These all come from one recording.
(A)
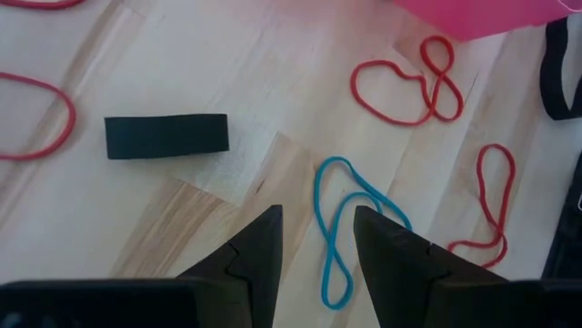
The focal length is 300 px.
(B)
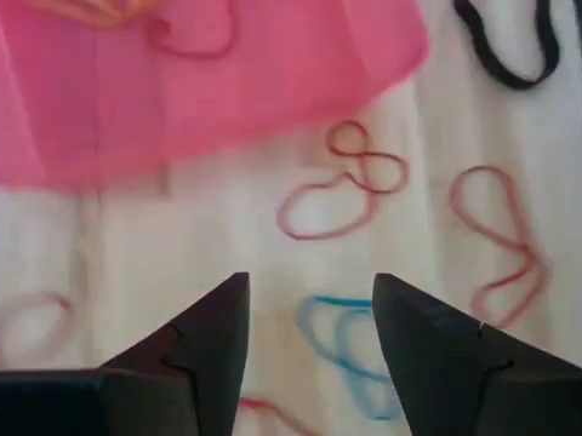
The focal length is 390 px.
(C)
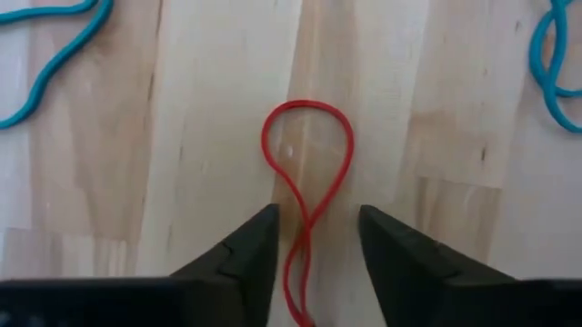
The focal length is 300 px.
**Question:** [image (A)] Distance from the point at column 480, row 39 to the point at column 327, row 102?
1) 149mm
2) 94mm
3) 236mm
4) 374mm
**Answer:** 1) 149mm

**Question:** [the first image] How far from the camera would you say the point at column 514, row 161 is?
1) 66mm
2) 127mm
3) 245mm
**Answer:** 3) 245mm

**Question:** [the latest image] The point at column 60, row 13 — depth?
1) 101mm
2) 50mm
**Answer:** 1) 101mm

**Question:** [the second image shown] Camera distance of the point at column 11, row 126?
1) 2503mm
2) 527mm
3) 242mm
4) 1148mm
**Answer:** 3) 242mm

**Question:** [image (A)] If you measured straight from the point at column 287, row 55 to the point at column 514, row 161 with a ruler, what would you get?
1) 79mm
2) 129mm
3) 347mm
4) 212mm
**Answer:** 4) 212mm

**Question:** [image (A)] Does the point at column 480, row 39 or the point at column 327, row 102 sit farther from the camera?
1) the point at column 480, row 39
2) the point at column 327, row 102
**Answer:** 1) the point at column 480, row 39

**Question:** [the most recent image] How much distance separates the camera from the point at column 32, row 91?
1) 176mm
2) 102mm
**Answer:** 2) 102mm

